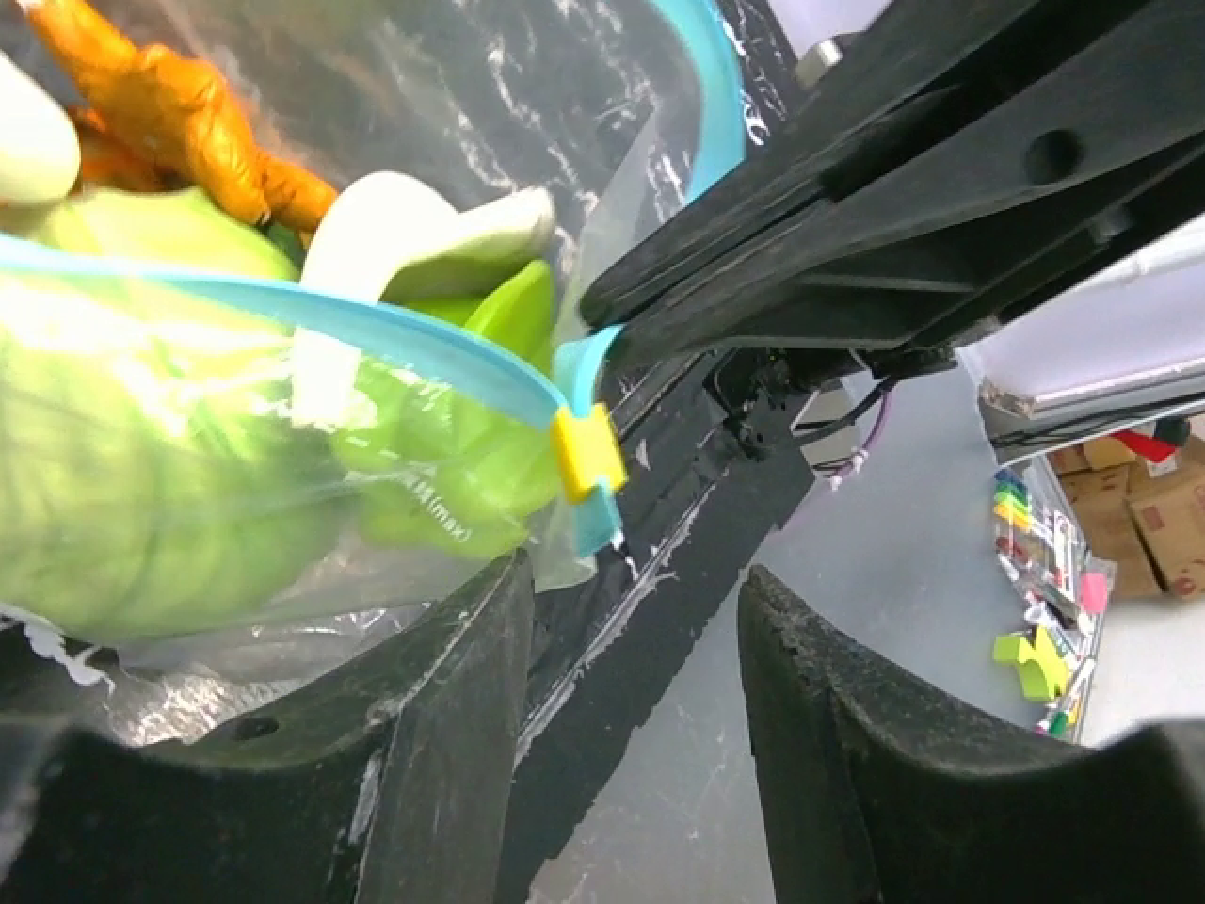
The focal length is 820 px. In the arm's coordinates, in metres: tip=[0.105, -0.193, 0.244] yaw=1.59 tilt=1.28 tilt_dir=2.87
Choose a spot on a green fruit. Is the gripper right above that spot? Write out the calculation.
Green fruit: at (93, 481)
Going straight down, the gripper lands at: (219, 628)
Error right in the image ~ -0.077 m
Error up in the image ~ 0.010 m
Image right, in the arm's axes = (cos(yaw), sin(yaw)) = (cos(1.59), sin(1.59)) = (-0.019, 1.000)
Image up, in the arm's axes = (-sin(yaw), cos(yaw)) = (-1.000, -0.019)
Move = error right * image right + error up * image up = -0.077 * (-0.019, 1.000) + 0.010 * (-1.000, -0.019) = (-0.009, -0.077) m
Target = tip + move = (0.105, -0.193) + (-0.009, -0.077) = (0.096, -0.270) m
Distance to move = sqrt((-0.009)**2 + (-0.077)**2) = 0.078 m
Lined up (within 0.02 m)? 0.078 >= 0.02, so no
